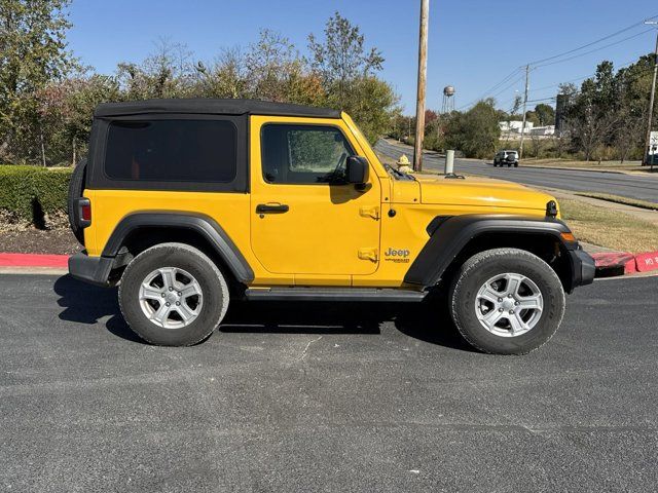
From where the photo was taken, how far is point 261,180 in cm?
426

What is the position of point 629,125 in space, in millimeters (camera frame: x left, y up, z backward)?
(-32838, 13191, -57406)

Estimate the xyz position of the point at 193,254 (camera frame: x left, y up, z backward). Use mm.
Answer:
(1093, -62, -4250)

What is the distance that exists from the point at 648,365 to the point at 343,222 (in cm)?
263

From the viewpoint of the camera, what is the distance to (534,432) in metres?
3.10

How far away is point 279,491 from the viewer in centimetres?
255

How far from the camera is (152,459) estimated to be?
280cm

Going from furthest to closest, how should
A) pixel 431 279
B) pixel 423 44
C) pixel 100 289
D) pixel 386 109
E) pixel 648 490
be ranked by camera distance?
pixel 386 109 → pixel 423 44 → pixel 100 289 → pixel 431 279 → pixel 648 490

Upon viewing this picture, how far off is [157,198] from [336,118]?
1.59 m

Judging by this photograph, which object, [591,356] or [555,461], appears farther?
[591,356]

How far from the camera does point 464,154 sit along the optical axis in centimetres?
7888

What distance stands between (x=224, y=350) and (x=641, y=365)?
130 inches

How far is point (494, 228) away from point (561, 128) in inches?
3118

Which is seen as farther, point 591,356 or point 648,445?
point 591,356

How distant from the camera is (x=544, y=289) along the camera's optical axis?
4.16m

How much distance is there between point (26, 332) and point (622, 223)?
1064 cm

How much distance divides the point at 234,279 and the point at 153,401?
1.36 metres

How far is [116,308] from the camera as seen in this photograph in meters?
5.38

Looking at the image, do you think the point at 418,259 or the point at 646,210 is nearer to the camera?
the point at 418,259

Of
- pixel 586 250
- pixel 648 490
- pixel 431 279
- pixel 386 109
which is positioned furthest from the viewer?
pixel 386 109

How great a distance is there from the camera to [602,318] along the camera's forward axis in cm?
523

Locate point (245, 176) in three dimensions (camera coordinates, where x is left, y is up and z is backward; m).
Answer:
(0.68, 0.57, -4.25)

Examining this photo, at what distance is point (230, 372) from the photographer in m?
3.91
